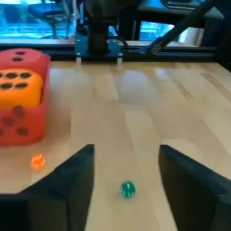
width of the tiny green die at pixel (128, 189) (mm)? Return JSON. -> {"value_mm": 19}
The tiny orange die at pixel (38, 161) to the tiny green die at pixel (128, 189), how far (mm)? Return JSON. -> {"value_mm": 122}
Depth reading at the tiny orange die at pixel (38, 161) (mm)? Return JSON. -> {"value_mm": 273}
